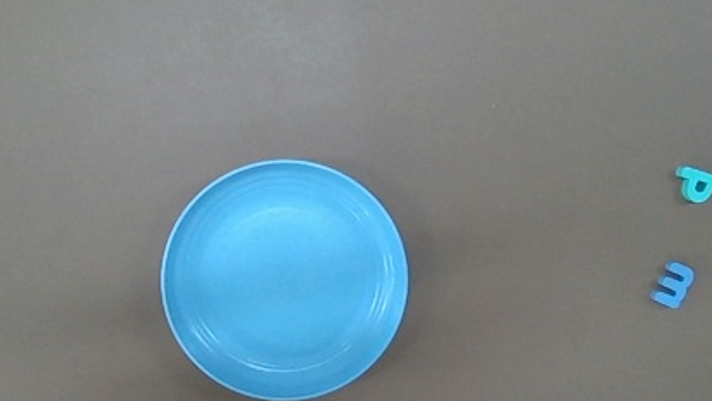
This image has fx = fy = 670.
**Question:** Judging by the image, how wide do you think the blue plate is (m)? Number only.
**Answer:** 0.196

